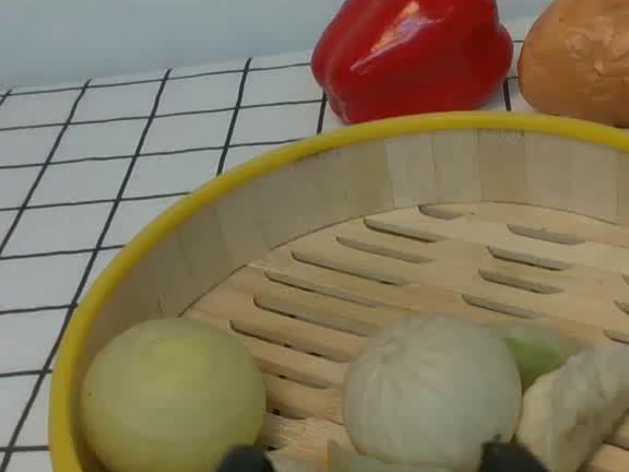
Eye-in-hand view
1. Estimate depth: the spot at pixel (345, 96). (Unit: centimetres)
About 48.3 centimetres.
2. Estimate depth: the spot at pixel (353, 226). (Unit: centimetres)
About 39.4 centimetres.
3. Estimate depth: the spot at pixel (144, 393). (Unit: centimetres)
About 28.4 centimetres.
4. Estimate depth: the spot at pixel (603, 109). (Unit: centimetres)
About 44.9 centimetres.
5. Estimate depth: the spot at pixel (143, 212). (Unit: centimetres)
About 46.9 centimetres.
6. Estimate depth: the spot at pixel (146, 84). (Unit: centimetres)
About 57.3 centimetres.
